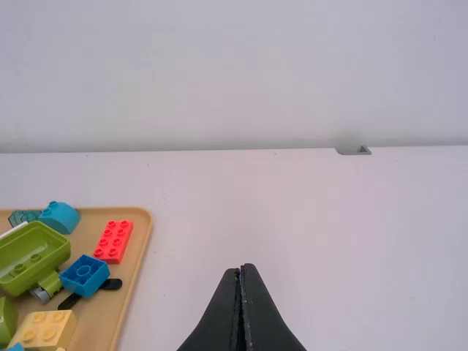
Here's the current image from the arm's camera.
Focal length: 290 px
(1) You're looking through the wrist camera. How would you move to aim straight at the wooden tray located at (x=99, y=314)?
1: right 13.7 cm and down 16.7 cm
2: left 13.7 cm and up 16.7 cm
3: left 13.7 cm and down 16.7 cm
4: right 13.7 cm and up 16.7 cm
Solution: 3
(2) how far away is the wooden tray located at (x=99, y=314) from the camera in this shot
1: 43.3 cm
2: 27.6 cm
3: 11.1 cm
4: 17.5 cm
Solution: 2
